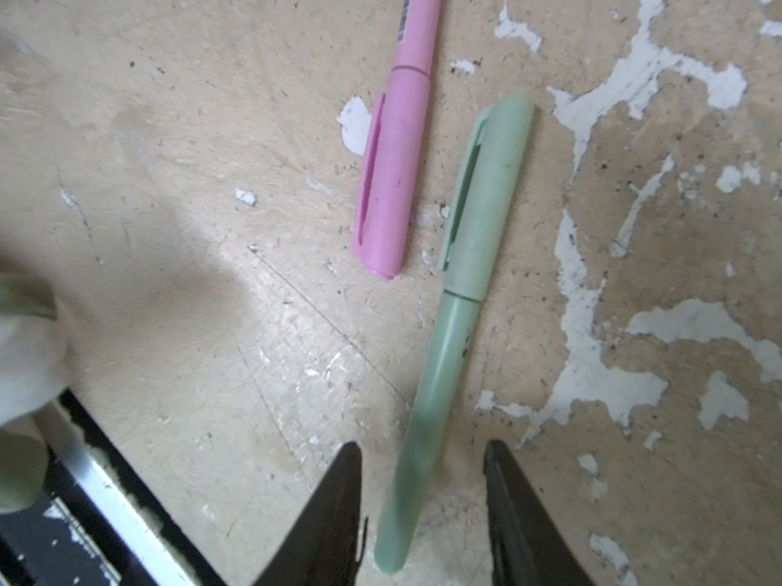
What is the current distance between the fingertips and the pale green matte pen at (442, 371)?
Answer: 24mm.
